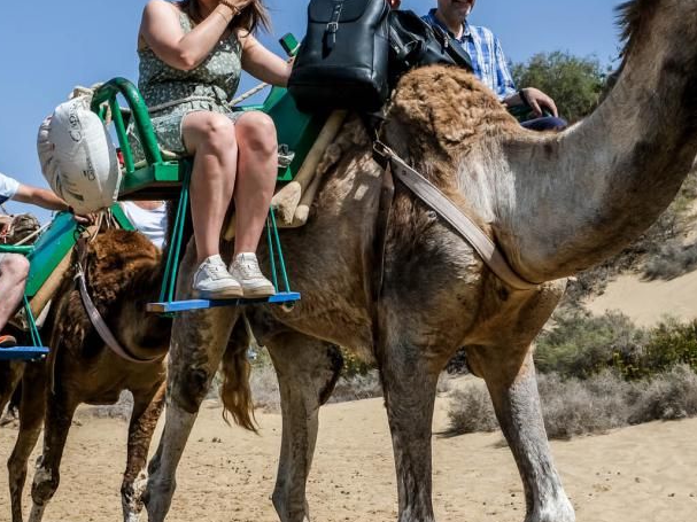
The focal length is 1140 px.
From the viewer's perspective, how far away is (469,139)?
5075 mm

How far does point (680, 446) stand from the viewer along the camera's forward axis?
1234 cm

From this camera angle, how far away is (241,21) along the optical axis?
600cm

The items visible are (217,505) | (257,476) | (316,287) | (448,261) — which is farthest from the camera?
(257,476)

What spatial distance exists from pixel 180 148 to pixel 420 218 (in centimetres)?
144

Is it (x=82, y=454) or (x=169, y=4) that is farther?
(x=82, y=454)

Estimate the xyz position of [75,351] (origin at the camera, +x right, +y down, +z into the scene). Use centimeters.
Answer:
(-197, 65, 842)

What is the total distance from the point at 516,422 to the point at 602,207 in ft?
4.23

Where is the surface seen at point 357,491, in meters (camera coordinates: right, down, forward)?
(0.10, 2.32, 11.58)

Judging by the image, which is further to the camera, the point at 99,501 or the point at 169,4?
the point at 99,501

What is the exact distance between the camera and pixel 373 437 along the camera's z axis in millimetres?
15330

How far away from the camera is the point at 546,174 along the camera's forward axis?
4708 mm

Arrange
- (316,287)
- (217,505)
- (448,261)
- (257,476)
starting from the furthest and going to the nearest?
(257,476) > (217,505) > (316,287) > (448,261)

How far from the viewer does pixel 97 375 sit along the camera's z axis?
8443 millimetres

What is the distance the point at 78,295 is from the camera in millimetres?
8685

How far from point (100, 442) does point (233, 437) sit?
6.16 feet

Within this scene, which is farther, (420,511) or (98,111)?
(98,111)

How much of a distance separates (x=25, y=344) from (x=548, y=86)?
32.3 metres

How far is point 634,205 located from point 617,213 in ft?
0.25

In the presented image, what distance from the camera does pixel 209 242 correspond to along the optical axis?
5.27 meters

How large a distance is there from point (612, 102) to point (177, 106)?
7.60ft

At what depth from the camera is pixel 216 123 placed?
5318mm

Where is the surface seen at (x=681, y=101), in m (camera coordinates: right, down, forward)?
(1.24, -0.60, 4.19)
